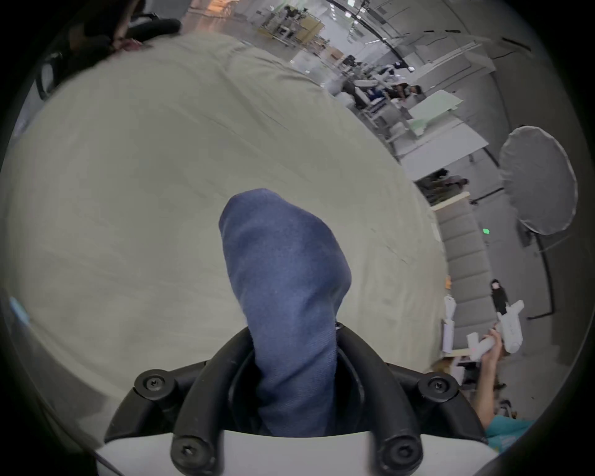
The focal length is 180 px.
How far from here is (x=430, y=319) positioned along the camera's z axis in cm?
59.0

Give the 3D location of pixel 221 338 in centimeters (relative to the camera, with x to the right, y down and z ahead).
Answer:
(-7.8, 10.1, 15.1)

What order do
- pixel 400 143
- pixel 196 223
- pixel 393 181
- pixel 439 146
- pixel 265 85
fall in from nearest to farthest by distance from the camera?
pixel 196 223 → pixel 265 85 → pixel 393 181 → pixel 439 146 → pixel 400 143

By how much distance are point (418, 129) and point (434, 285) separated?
385.1cm

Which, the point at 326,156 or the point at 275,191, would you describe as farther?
the point at 326,156

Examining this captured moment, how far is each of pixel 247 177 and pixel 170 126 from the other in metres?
0.138

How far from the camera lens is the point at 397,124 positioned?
373.4 cm

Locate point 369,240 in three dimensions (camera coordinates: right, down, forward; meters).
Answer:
(0.167, 0.003, 0.387)

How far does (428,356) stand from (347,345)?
82.7cm

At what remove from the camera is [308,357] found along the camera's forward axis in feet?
0.202

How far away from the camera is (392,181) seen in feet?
2.339

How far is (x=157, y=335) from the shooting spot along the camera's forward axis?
113mm

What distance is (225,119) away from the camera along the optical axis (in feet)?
0.752

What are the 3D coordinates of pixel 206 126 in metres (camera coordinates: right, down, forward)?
(-0.134, -0.166, 0.204)

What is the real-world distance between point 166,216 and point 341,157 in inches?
17.00

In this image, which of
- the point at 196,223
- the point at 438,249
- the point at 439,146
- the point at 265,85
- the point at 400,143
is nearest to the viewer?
the point at 196,223

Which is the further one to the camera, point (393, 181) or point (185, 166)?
point (393, 181)

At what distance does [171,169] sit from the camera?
0.161 metres

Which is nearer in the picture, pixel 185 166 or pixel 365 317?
pixel 185 166

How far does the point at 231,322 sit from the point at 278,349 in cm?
12.4

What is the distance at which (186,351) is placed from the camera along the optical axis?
0.124 metres

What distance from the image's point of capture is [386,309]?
35.5 cm

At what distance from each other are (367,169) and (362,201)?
0.194m
